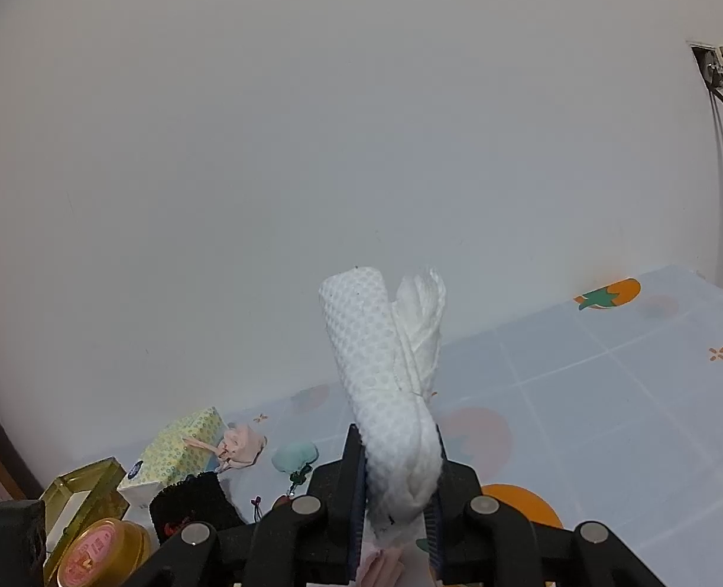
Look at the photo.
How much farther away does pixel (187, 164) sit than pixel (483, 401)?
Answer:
8.4 cm
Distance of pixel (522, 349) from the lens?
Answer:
34.0 cm
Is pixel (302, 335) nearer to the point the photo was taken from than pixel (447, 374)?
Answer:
No
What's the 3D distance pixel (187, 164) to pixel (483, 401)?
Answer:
40.4 cm
